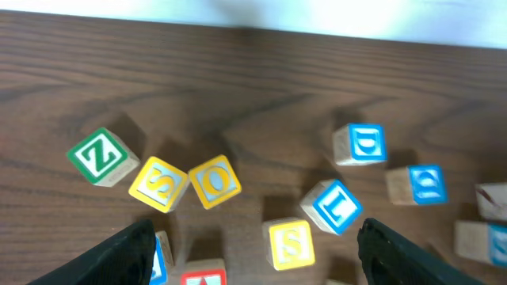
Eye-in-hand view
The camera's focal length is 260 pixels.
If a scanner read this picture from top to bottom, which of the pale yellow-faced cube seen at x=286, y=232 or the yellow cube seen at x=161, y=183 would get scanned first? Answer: the yellow cube
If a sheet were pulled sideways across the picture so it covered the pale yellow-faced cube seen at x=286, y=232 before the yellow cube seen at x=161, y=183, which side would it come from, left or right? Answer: right
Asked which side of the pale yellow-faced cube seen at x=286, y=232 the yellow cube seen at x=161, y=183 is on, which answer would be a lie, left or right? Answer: right
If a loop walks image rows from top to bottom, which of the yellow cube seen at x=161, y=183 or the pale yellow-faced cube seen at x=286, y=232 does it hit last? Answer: the pale yellow-faced cube
